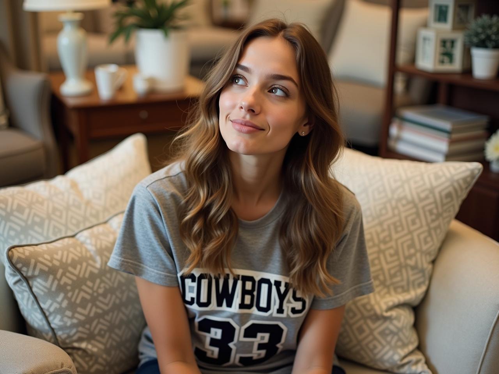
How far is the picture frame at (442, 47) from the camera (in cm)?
245.3
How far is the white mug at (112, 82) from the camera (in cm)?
268.6
